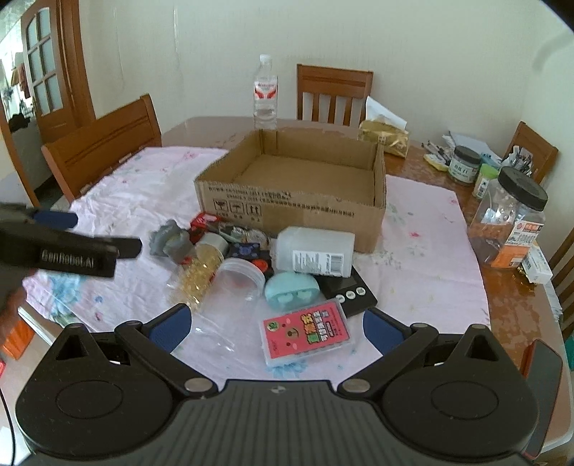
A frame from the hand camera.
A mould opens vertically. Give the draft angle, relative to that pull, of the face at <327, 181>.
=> 87°
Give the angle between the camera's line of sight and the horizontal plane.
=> 41°
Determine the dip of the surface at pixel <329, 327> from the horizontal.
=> 7°
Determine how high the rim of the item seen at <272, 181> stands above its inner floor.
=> 0.06 metres
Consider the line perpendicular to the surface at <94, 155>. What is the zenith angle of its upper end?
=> 78°
